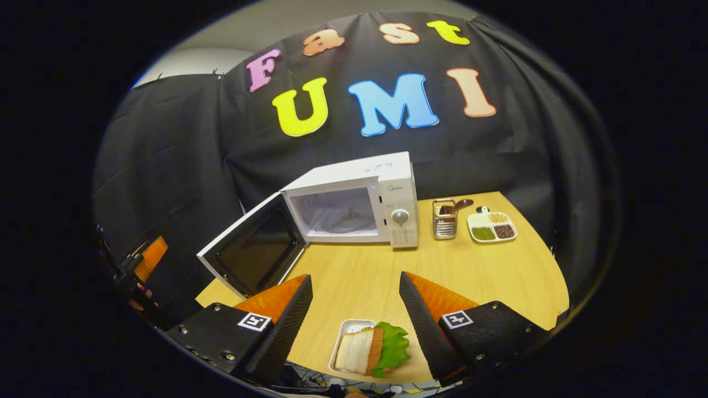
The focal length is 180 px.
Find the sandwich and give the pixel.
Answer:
[369,349]

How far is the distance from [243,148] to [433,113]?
107.1 centimetres

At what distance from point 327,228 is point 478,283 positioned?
505mm

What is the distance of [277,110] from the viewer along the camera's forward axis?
0.75 m

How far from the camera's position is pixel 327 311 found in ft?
1.11

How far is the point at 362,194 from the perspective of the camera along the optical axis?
1.804ft

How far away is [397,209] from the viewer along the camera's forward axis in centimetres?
43.7

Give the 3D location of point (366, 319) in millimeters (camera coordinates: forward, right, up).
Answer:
(302, 23, -282)

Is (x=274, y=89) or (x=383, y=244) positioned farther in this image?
(x=274, y=89)

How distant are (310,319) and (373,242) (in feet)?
1.09

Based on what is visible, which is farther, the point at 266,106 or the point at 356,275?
the point at 266,106

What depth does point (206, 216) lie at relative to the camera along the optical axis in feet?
3.18

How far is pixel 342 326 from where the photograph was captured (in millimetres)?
272

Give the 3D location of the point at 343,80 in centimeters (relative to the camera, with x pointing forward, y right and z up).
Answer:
(63.4, -5.7, 64.5)

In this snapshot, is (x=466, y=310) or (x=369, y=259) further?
(x=369, y=259)

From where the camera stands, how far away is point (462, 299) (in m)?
0.08

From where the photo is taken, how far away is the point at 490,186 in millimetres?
657

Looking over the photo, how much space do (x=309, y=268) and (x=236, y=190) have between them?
0.91 meters
